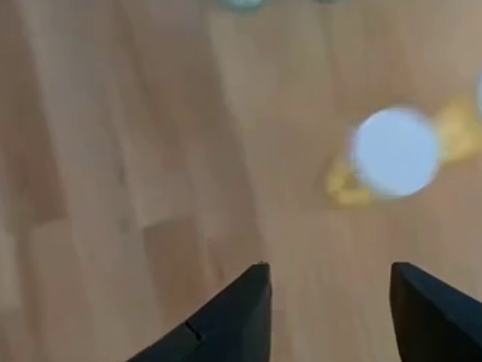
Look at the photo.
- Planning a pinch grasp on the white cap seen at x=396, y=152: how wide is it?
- 0.026 m
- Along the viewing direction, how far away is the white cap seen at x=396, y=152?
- 0.133 m
